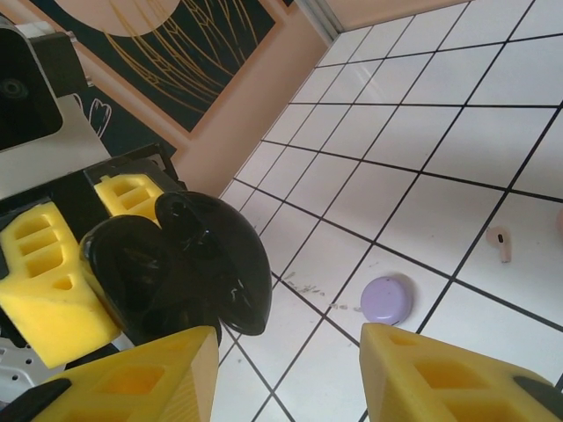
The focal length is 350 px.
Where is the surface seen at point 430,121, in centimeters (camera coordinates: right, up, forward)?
(19.0, 11.8, 43.9)

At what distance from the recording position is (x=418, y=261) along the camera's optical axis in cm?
34.7

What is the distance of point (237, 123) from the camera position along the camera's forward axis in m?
0.771

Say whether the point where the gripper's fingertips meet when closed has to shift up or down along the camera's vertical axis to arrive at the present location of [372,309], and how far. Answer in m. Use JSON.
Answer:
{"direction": "down", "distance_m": 0.056}

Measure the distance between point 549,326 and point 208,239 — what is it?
0.899ft

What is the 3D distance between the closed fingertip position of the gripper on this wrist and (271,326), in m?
0.355

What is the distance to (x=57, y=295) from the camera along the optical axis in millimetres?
95

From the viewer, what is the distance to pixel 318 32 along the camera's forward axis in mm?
808

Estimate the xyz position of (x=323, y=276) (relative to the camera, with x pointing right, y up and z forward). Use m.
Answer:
(0.051, -0.075, 0.420)

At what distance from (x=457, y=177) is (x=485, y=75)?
0.505 ft

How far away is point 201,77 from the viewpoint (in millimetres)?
709

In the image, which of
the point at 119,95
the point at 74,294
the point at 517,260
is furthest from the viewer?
the point at 119,95

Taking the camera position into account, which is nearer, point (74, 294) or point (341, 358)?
point (74, 294)

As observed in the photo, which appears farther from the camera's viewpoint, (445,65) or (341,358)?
(445,65)

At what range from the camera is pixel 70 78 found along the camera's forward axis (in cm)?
14.7

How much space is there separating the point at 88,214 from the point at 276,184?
462 mm

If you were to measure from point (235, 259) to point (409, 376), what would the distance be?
0.051 meters

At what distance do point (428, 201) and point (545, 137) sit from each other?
4.70 inches

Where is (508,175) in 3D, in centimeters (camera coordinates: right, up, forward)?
(21.9, 3.8, 33.1)

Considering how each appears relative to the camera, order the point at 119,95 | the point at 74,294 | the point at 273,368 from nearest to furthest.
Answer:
the point at 74,294
the point at 273,368
the point at 119,95

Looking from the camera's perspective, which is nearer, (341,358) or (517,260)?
(517,260)

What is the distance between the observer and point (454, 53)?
0.476 meters

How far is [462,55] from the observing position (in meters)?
0.463

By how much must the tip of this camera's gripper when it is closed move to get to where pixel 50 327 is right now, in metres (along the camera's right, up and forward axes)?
(-0.068, 0.002, 0.005)

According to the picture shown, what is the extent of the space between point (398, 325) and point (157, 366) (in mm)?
296

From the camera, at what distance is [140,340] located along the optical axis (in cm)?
9.0

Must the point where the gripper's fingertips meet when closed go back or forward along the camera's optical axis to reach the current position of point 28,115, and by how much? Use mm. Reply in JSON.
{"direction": "forward", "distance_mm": 41}
